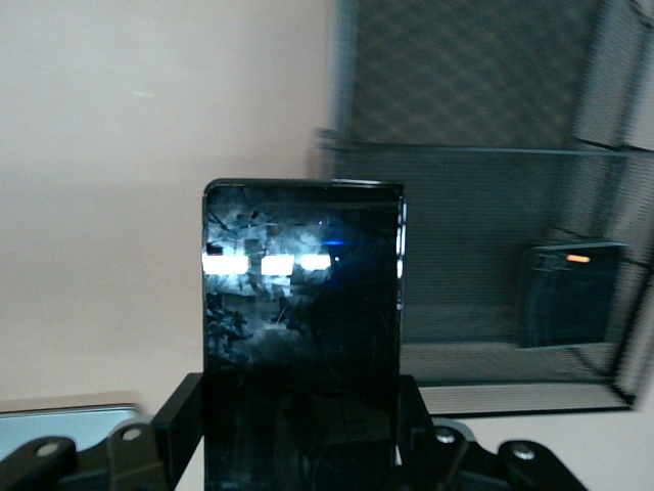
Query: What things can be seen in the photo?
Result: Black phone, gripper jaws, mesh organizer, dark squarish device, pale flat object
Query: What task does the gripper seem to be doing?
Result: Holding or moving a phone
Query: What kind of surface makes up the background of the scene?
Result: The background is a plain, pale, off-white surface.
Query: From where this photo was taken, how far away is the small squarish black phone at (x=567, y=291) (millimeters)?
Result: 283 millimeters.
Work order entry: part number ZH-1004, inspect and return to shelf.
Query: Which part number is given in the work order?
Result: ZH-1004
